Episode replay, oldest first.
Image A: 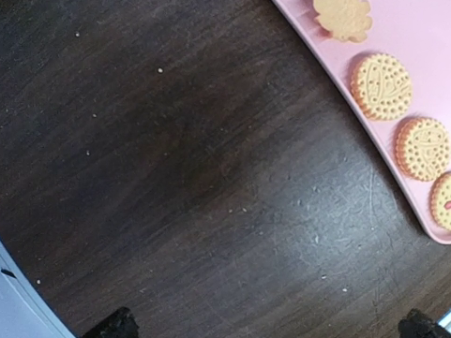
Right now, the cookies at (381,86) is 17.4 centimetres from the gripper tips.
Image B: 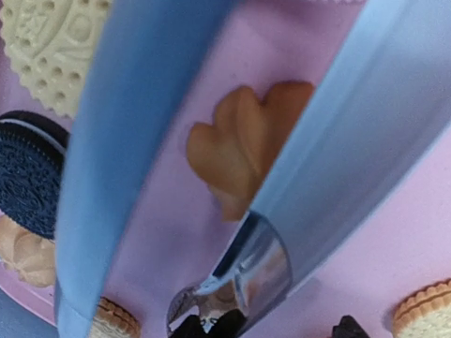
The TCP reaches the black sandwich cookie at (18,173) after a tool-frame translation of 7.7 centimetres left, 5.4 centimetres up and 0.5 centimetres forward.
